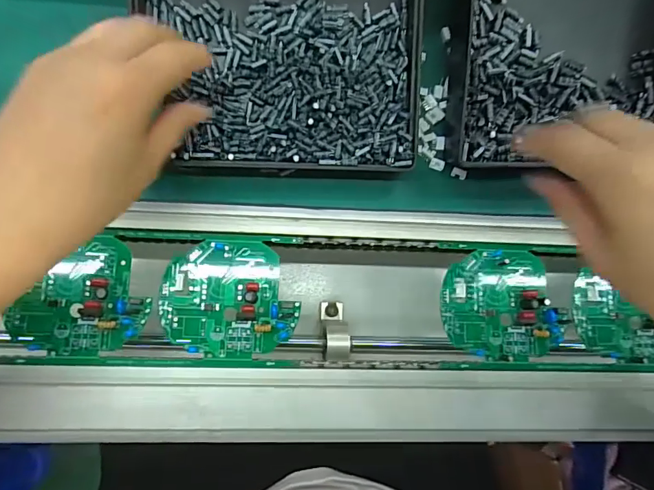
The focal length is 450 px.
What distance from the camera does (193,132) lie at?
0.307 metres

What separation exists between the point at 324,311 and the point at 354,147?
0.177 meters

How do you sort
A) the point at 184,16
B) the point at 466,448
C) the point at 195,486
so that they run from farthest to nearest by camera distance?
the point at 466,448 > the point at 195,486 > the point at 184,16

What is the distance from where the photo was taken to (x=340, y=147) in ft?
1.038

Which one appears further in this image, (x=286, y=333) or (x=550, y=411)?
(x=550, y=411)

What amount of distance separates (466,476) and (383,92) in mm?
545

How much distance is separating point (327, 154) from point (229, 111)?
7.5 cm

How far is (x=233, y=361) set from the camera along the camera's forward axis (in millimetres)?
320

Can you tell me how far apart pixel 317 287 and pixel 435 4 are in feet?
0.856

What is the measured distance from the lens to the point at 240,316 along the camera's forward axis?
1.037 ft

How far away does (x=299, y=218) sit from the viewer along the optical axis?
1.092 ft

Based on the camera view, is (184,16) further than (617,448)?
No

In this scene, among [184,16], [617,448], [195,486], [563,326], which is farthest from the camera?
[617,448]

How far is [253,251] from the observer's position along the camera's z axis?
332mm

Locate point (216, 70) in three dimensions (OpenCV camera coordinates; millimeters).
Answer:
(-77, -121, 312)

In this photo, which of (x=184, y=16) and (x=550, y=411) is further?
(x=550, y=411)

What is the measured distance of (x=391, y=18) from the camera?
322 millimetres

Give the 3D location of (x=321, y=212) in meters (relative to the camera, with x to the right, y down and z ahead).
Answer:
(-0.004, -0.024, 0.334)

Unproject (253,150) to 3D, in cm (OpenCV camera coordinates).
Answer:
(-5.2, -6.6, 31.5)

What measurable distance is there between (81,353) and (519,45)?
38.3cm

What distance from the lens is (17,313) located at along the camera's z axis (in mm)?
303

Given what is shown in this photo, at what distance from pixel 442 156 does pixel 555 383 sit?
197 mm

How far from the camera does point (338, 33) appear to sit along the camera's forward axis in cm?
31.8
